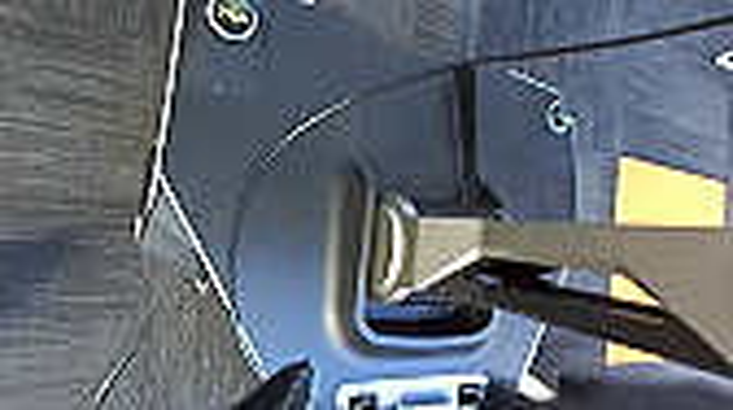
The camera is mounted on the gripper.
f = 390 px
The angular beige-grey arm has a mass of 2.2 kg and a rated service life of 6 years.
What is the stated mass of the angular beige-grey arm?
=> 2.2 kg
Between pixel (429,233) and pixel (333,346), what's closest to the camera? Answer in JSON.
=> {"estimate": "pixel (429,233)"}
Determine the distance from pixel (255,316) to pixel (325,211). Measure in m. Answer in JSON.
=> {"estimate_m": 0.139}
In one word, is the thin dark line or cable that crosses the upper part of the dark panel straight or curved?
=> Curved
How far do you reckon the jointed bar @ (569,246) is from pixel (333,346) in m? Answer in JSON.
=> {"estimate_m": 0.279}
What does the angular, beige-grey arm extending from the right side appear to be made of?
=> It appears to be made of metal or hard plastic.
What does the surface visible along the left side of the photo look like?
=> A grey, streaked surface
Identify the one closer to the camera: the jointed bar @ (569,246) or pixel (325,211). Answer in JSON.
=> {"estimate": "jointed bar @ (569,246)"}
